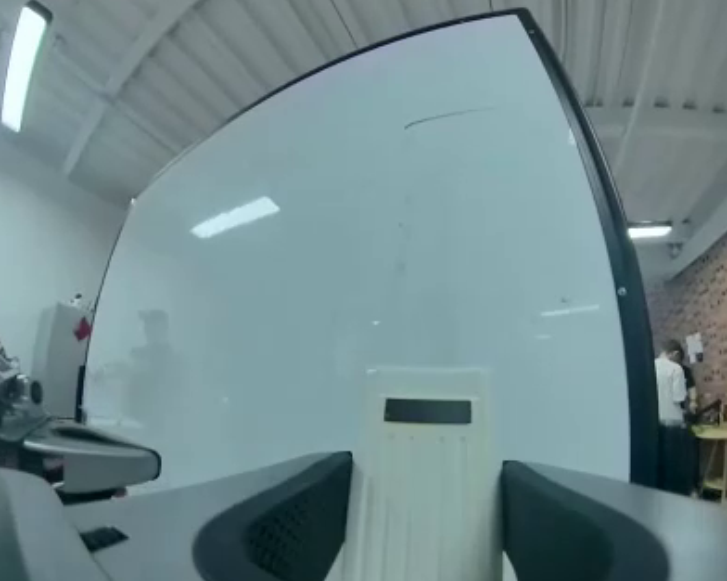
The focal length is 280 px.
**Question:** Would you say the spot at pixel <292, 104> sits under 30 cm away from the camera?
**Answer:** no

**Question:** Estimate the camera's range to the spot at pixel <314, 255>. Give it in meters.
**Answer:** 0.262 m

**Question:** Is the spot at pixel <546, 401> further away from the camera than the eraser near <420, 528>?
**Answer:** yes

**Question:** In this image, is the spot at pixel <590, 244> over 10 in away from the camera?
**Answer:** no

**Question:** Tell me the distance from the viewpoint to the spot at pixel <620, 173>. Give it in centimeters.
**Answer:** 137.8 cm

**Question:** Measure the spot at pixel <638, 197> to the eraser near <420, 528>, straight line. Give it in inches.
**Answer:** 104.9 in

